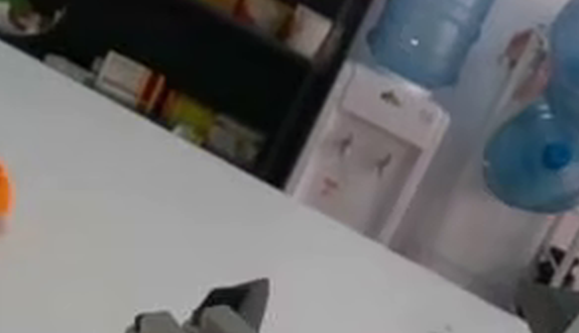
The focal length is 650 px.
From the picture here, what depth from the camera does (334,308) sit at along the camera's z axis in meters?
0.51

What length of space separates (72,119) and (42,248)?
246 millimetres

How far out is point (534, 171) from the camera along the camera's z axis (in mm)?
1486

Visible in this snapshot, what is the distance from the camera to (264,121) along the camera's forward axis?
2.03 m

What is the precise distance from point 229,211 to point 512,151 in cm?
113.4

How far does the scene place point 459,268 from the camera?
2023 millimetres

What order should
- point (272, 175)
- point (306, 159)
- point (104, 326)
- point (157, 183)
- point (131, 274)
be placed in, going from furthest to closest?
point (272, 175) > point (306, 159) > point (157, 183) > point (131, 274) > point (104, 326)

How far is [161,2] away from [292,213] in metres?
1.53

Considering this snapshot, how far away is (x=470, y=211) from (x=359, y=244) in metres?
1.40

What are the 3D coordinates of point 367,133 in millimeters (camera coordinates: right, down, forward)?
(200, -83, 1621)

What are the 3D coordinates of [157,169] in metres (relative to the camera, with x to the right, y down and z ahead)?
(-0.118, 0.002, 0.611)

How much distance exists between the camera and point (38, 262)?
396 millimetres

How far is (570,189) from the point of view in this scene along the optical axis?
147.2 cm

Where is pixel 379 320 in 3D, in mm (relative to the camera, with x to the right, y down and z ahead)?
(74, 123, 523)

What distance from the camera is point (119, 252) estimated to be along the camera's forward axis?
1.460ft

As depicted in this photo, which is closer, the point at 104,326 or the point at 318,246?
the point at 104,326

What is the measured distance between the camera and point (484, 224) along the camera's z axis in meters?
1.98

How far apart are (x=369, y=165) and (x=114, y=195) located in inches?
46.27

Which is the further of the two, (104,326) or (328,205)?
(328,205)

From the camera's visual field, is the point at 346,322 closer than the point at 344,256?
Yes

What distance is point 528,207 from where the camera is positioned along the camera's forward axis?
5.119 ft

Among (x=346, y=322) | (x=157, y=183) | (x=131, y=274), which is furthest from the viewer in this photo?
(x=157, y=183)

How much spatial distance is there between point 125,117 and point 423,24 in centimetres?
108.0
